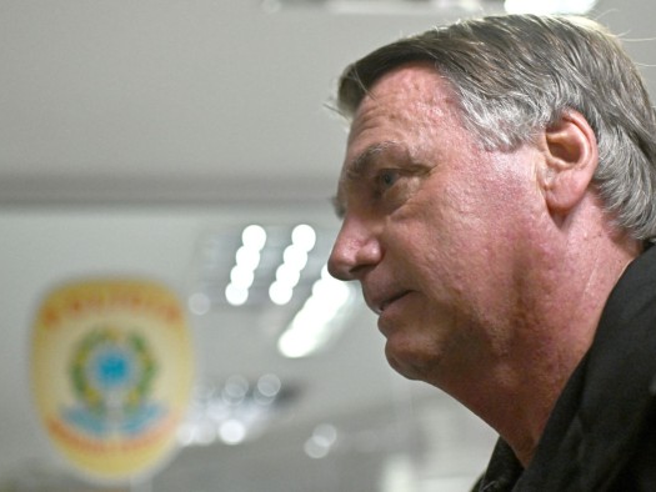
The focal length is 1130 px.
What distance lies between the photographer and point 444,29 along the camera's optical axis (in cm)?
115

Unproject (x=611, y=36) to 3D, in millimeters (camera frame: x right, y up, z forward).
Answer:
(293, 216, 1170)

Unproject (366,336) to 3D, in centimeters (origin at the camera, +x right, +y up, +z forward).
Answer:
(13, -31, 391)

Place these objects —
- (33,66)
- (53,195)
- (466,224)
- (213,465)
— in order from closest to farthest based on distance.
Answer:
(466,224), (33,66), (53,195), (213,465)

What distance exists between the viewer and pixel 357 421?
12.5 feet

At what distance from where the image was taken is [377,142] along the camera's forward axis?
1.08m

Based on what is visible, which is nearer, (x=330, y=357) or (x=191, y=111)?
(x=191, y=111)

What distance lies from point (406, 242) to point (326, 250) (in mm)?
2544

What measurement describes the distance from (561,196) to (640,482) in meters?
0.29

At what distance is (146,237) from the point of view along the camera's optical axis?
342 cm

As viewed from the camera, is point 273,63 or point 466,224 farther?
point 273,63

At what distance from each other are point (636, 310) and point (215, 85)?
1912mm

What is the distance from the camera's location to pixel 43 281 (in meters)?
3.55

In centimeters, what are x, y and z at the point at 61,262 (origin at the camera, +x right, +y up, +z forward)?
(-82, -5, 349)

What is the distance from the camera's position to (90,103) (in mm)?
2702

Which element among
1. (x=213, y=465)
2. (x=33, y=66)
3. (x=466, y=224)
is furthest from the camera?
(x=213, y=465)

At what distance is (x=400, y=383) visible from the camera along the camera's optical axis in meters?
3.82

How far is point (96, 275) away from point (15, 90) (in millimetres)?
1064

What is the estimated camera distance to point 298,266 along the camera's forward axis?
3.68 meters

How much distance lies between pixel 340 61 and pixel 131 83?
49 cm

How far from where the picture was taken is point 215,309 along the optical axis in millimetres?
3732

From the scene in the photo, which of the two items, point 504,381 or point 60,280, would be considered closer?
point 504,381

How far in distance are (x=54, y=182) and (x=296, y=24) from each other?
2.98 feet
